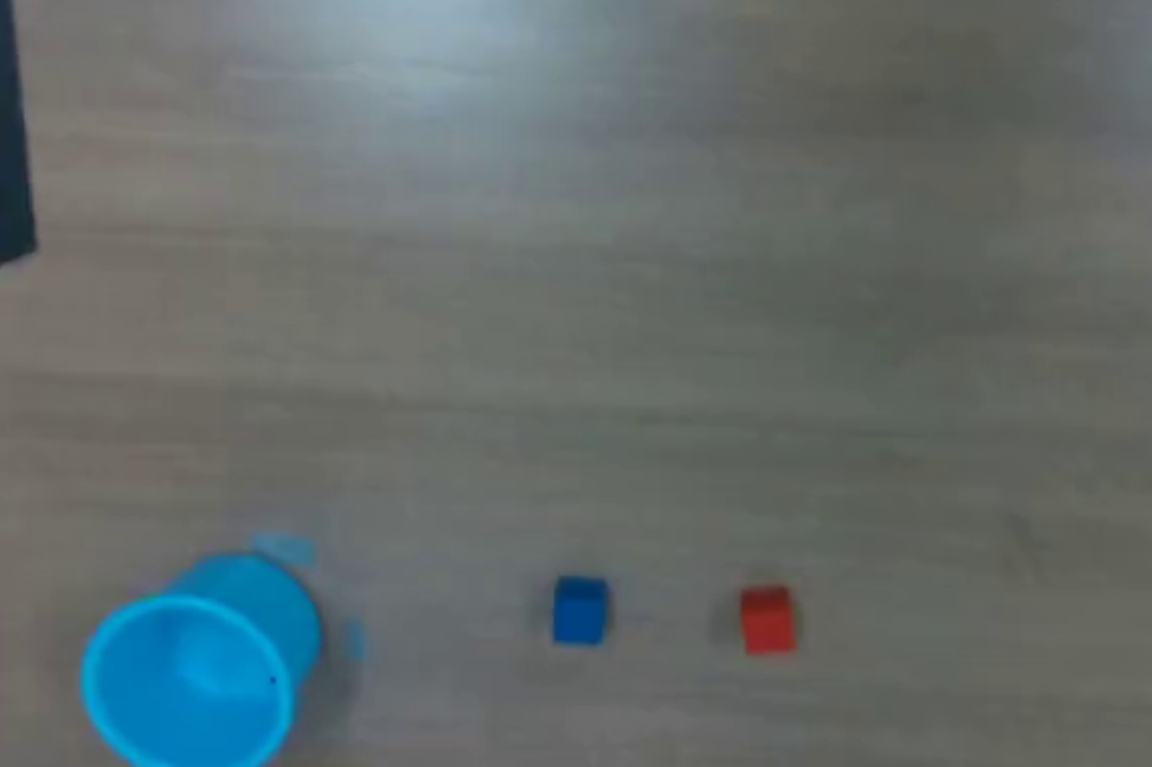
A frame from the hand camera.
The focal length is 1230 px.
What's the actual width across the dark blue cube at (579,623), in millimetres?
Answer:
26 mm
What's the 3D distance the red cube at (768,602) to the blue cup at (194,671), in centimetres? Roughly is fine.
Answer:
30 cm
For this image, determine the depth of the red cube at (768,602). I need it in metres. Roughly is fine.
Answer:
0.62 m
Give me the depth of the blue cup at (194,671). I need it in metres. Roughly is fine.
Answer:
0.65 m
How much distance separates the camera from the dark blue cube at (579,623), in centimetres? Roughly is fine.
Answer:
61 cm
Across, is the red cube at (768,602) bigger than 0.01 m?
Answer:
yes
